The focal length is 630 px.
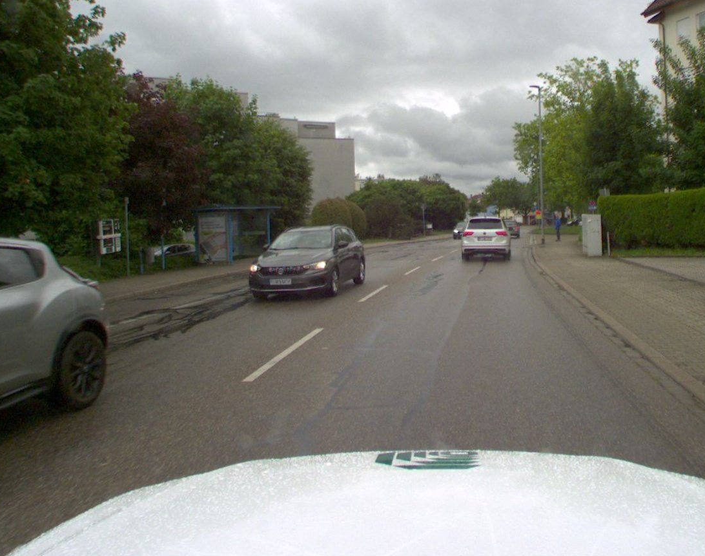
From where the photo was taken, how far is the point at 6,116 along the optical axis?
12.1 meters

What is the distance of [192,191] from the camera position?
928 inches

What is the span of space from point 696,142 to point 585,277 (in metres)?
13.4

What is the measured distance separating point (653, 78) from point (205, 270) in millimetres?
19835

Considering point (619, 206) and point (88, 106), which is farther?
point (619, 206)

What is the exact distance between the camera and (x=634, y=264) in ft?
55.2

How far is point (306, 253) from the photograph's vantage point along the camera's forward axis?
44.0 feet

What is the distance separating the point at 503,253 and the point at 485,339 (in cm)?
1488

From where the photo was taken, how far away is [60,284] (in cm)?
565

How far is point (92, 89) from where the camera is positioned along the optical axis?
14790 mm

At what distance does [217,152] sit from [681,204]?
60.8ft

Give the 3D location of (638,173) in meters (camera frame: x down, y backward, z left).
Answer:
(-5.03, -29.16, -14.20)

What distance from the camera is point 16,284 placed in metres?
5.06

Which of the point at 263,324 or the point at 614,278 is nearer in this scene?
the point at 263,324

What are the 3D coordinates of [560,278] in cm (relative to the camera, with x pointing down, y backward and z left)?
(2, -1491, -514)

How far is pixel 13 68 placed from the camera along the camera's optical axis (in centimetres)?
1244

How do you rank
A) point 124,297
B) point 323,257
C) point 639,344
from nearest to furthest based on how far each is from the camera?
point 124,297 < point 639,344 < point 323,257

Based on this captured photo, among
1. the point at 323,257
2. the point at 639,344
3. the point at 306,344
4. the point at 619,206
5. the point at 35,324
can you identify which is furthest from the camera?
the point at 619,206

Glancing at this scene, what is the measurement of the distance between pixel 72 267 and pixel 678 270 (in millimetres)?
13201

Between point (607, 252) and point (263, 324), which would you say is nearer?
point (263, 324)

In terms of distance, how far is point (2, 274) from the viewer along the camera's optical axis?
5214 millimetres

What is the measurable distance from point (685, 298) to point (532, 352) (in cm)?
451

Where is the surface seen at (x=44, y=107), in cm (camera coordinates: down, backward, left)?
(-336, -1278, 597)
